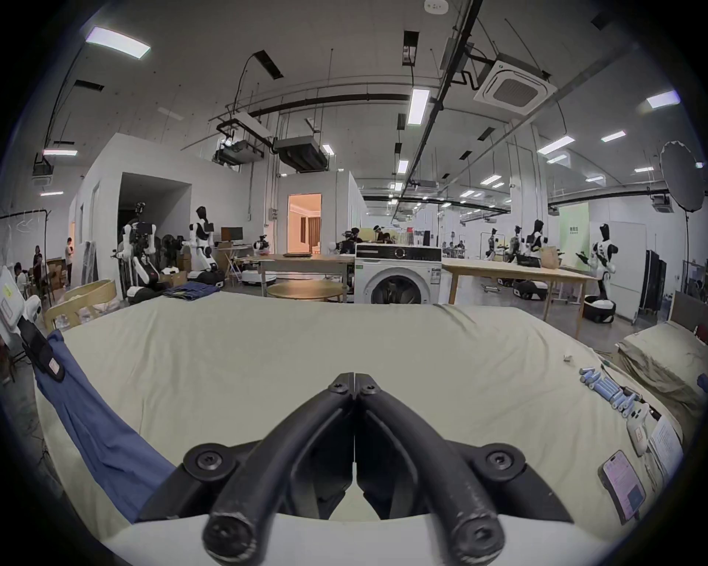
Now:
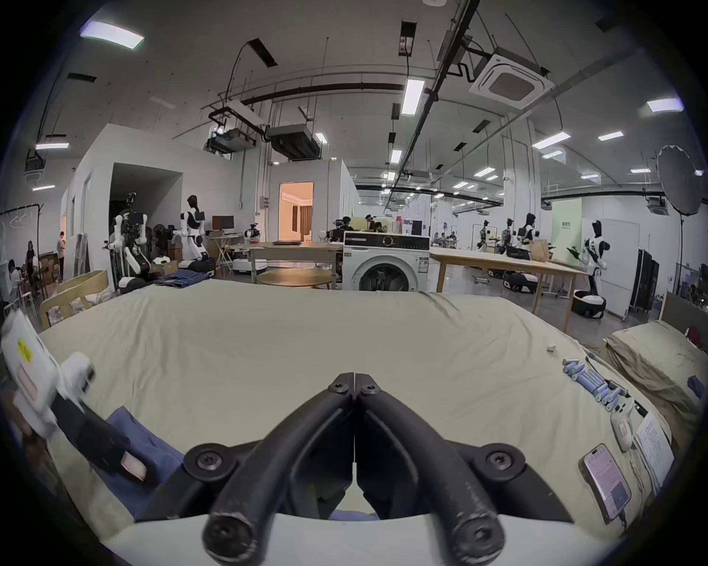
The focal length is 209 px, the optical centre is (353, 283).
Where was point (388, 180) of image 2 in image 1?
[395, 190]
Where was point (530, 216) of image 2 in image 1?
[538, 222]
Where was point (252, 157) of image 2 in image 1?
[260, 169]
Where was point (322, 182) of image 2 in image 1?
[330, 194]
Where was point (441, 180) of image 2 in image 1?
[447, 189]
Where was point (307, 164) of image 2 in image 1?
[315, 176]
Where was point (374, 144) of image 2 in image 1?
[381, 154]
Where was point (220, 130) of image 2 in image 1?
[228, 142]
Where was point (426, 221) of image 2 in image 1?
[434, 230]
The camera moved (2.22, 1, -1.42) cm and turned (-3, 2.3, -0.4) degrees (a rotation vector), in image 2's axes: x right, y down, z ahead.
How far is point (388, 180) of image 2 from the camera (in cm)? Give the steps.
Same point in image 1: (395, 190)
Lens distortion: too large to triangulate
Depth: about 802.7 cm
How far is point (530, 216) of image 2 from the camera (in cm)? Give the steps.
Same point in image 1: (538, 222)
Lens distortion: too large to triangulate
Depth: about 302.0 cm
